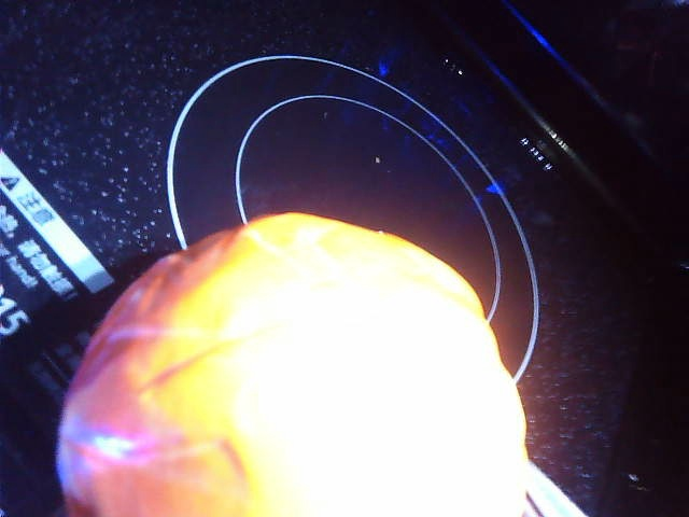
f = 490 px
<question>How far into the scene is point <619, 404>, counting from the camera? Reply in plain English.</question>
<answer>Point <619, 404> lies at roughly 8.2 in from the camera.</answer>
<question>What distance separates point <132, 265> from the camera? Reply in plain English.</question>
<answer>Point <132, 265> sits 5.2 in from the camera.</answer>
<question>I need to know which is nearer the camera, point <71, 210> or point <612, 100>. Reply in plain English.</question>
<answer>Out of point <71, 210> and point <612, 100>, closest to the camera is point <71, 210>.</answer>
<question>distance camera point <15, 112>
Reply in plain English.</question>
<answer>Relative to the camera, point <15, 112> sits at a depth of 5.4 in.</answer>
<question>How far does the camera sit from point <150, 260>? Reply in plain English.</question>
<answer>From the lens, point <150, 260> is about 5.4 in away.</answer>
